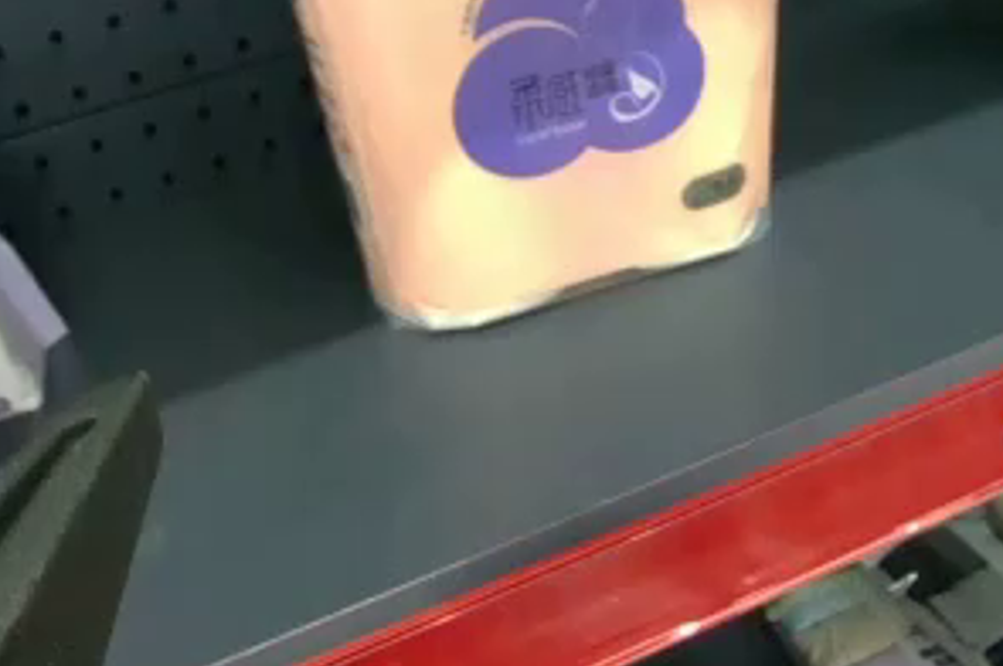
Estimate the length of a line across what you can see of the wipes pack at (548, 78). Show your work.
Real size: about 15.7 cm
Endpoints: (317, 78), (770, 78)
Size in the image = 770 - 317 = 453 px
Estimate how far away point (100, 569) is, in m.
0.107
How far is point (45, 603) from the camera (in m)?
0.093
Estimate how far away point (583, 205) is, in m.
0.394
